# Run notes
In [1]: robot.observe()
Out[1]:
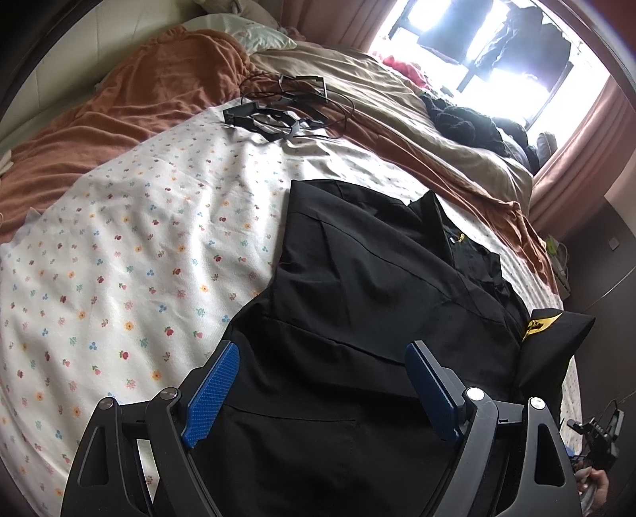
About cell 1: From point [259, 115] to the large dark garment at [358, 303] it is 0.418m.
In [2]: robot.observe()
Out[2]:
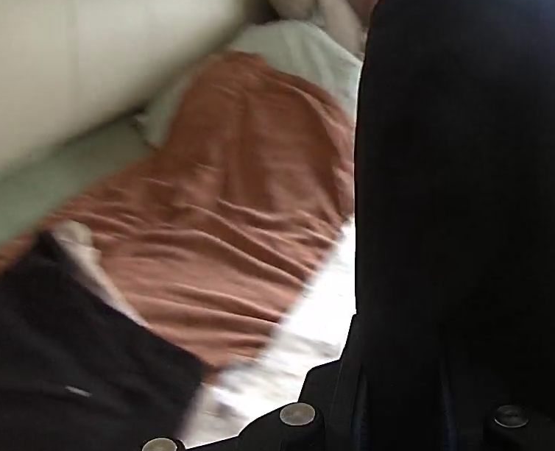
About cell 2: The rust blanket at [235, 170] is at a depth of 0.840m.
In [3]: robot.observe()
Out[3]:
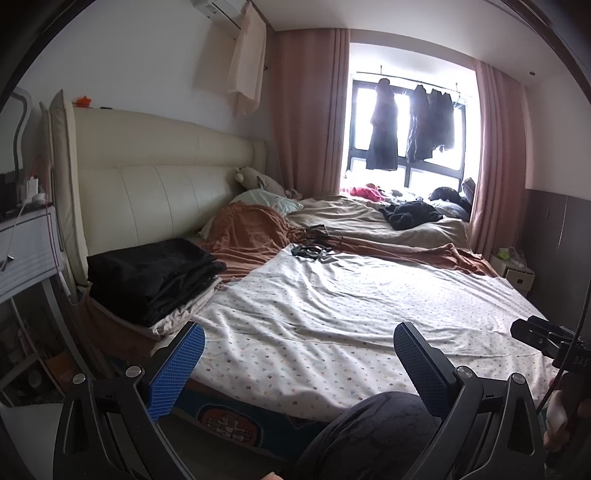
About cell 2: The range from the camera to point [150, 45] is 0.848m.
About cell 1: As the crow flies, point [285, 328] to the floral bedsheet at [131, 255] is 0.157m.
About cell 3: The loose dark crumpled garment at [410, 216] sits 1.395m from the camera.
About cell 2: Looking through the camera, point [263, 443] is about 0.074m away.
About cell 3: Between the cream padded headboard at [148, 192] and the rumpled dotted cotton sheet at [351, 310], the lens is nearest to the rumpled dotted cotton sheet.
